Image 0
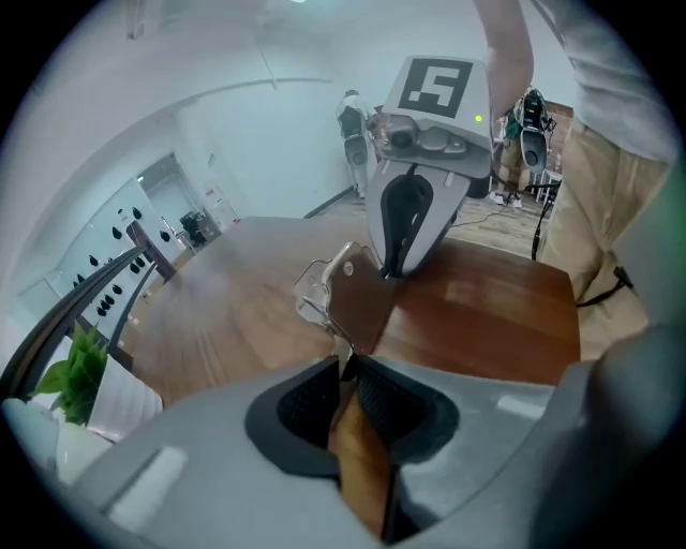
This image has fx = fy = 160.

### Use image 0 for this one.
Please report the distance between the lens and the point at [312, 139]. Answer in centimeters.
I'd say 201.9 cm.

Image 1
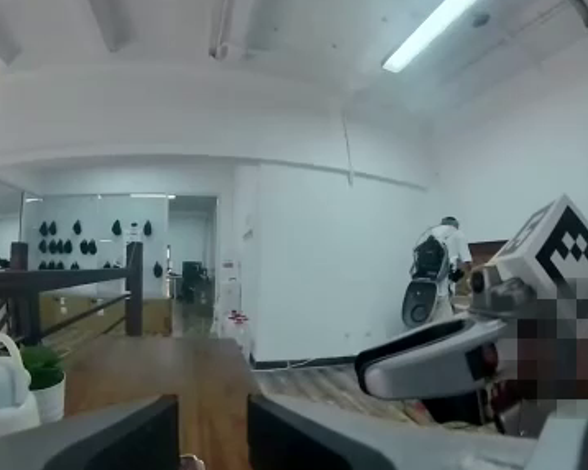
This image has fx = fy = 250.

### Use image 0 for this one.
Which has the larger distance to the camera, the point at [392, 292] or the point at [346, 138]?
The point at [346, 138] is deeper.

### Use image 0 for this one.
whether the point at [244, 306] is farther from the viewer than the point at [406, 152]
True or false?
true

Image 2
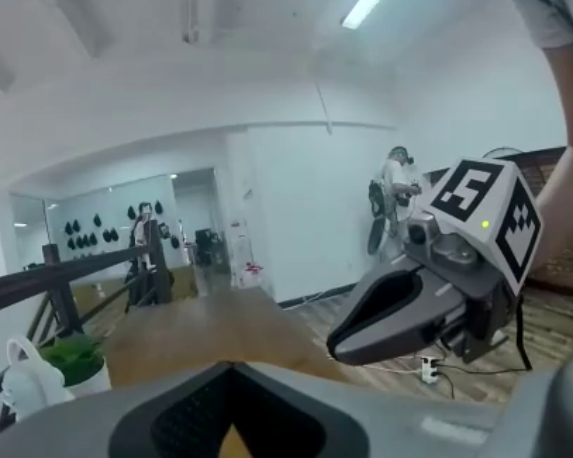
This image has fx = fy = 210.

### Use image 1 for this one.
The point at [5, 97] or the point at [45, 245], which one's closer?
Pretty sure it's the point at [5, 97].

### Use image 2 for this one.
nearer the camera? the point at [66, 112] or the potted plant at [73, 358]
The potted plant at [73, 358].

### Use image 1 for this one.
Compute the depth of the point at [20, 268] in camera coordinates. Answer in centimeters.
150.1 cm or so.

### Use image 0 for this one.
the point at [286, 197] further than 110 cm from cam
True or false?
true

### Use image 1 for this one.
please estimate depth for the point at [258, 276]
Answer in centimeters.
About 244.6 cm.

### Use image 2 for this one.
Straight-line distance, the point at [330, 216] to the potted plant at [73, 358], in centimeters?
Estimated: 263.0 cm.

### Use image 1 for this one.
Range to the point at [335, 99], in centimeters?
Around 297.4 cm.

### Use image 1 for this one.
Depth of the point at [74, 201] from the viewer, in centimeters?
About 319.6 cm.

